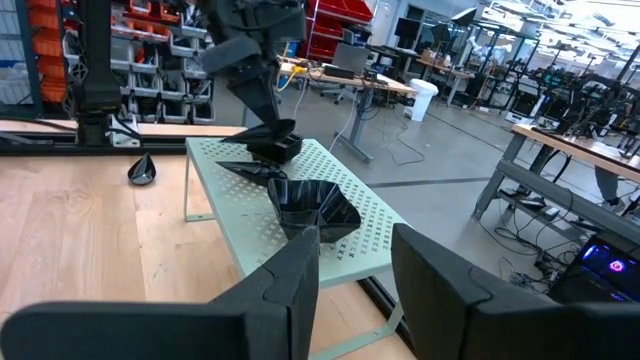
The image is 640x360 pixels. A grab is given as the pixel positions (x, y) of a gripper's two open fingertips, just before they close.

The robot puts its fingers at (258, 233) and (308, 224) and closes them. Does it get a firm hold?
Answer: Yes

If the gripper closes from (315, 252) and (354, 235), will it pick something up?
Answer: No

